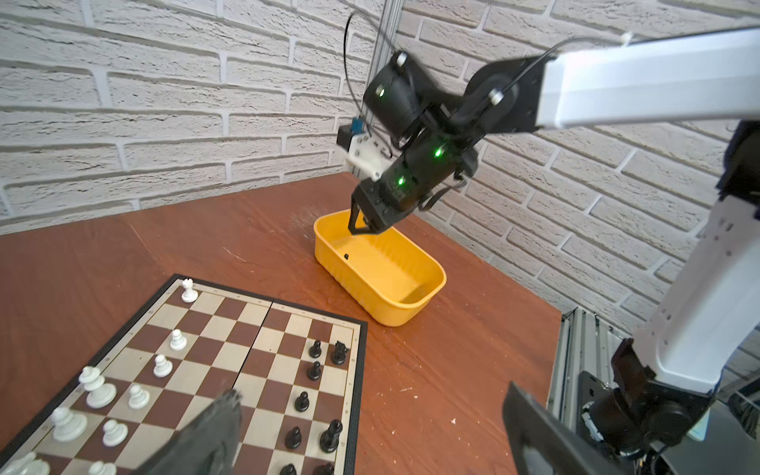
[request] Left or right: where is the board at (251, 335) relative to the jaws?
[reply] left
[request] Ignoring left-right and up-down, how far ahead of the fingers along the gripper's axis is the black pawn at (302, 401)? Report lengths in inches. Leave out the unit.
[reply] 5.3
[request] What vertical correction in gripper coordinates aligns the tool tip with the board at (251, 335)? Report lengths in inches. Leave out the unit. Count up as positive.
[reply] -6.5
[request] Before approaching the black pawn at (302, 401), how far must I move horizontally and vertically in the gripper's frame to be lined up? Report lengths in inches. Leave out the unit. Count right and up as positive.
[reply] (-3.0, -7.4)
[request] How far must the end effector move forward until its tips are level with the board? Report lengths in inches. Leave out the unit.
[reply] 8.1
